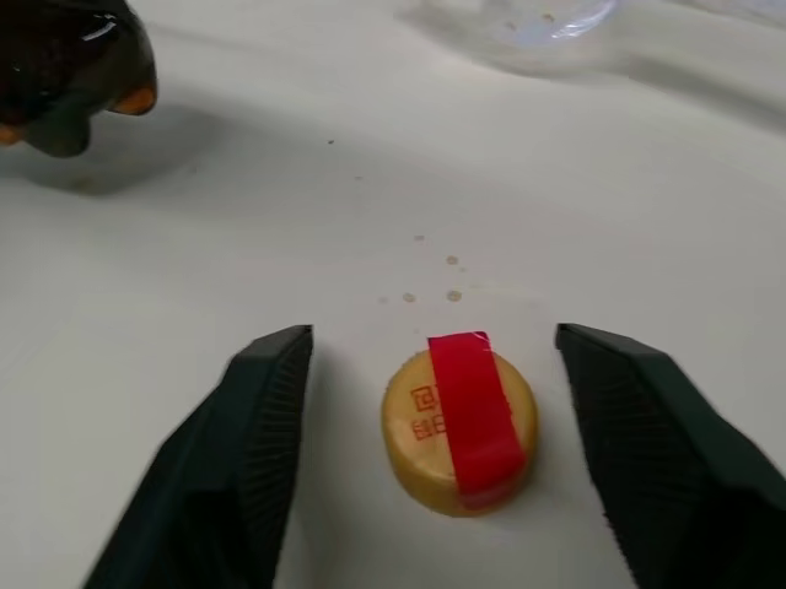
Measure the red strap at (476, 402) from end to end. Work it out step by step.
Physical span ≈ 3.1 cm
Edge pixels: (461, 334), (497, 499)
Span in pixels = √((497 − 461)² + (499 − 334)²) = 169 px
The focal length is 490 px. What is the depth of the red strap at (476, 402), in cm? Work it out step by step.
Distance = focal length × physical span ÷ span in pixels = 490 × 3.1 ÷ 169 = 9.0 cm
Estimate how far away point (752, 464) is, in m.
0.061
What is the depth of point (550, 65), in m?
0.205
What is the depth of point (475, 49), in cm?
21.1
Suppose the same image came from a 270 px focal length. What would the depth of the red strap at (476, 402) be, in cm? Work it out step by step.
Distance = focal length × physical span ÷ span in pixels = 270 × 3.1 ÷ 169 = 5.0 cm
